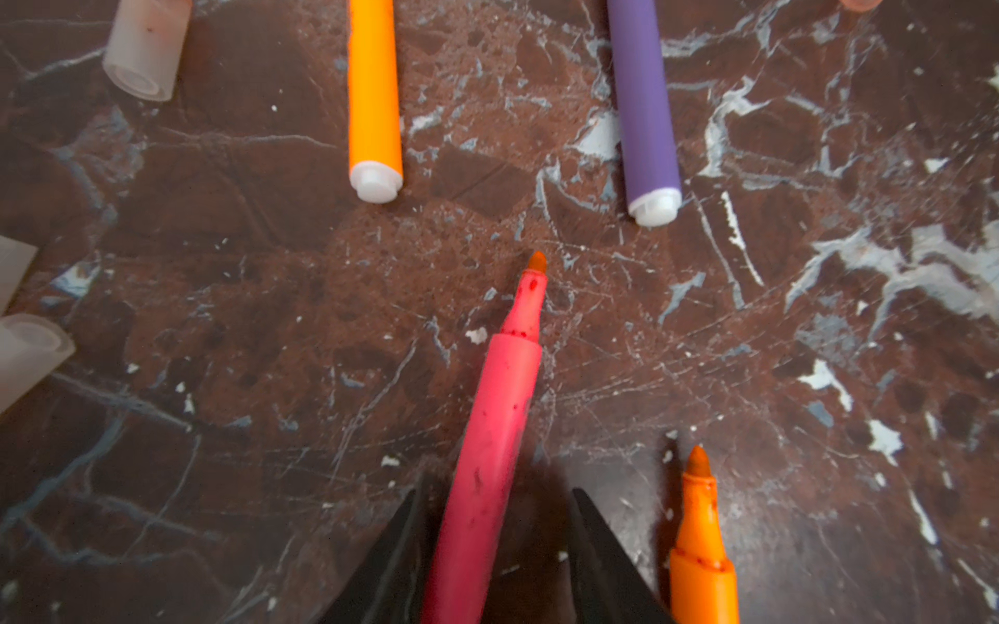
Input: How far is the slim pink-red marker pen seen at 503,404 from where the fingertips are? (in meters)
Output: 0.030 m
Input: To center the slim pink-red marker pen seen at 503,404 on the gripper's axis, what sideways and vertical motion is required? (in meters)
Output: 0.002 m right, 0.029 m up
